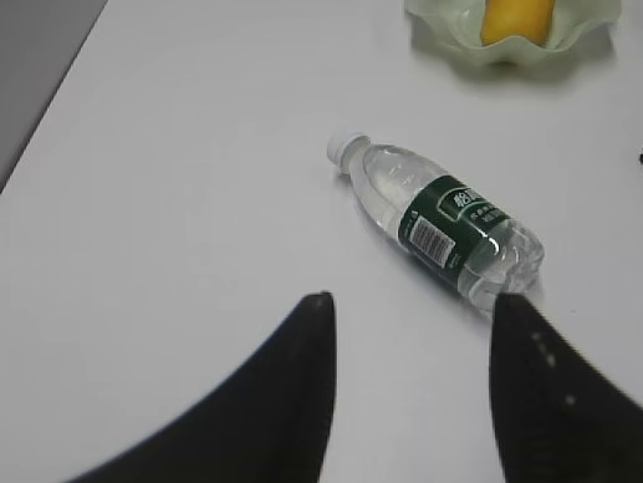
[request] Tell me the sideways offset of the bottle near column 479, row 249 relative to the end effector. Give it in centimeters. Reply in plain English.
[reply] The off-center distance of the bottle near column 479, row 249 from the gripper centerline is 4.5 centimeters to the right.
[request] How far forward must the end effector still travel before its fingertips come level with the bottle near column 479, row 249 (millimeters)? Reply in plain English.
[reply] To be level with the bottle near column 479, row 249, the gripper must still advance 227 millimeters.
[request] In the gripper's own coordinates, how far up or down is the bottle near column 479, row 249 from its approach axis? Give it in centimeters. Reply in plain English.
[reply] The gripper's vertical error to the bottle near column 479, row 249, expressed in its own frame, is 9.7 centimeters down.
